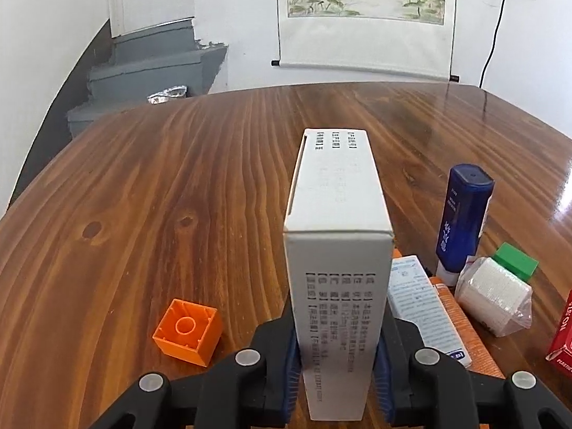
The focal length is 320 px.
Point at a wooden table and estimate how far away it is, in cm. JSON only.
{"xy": [139, 220], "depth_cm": 27.7}
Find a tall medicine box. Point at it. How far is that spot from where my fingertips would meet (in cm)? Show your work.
Where the fingertips would meet: at (332, 296), depth: about 13.1 cm
Tall medicine box: at (336, 277), depth: about 7.0 cm
Forward = object depth - fingertip depth = 7.0 - 13.1 = -6.1 cm
Right of the fingertips: about 0.1 cm
Down from the fingertips: about -2.0 cm
Distance = sqrt(forward^2 + right^2 + down^2) = sqrt((-6.1)^2 + 0.1^2 + (-2.0)^2) = 6.4 cm
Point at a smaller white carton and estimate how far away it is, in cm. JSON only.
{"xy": [425, 309], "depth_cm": 14.8}
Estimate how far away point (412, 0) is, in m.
1.019
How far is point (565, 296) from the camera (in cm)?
20.1
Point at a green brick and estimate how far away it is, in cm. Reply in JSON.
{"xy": [517, 261], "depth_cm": 19.3}
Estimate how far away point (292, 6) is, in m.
1.149
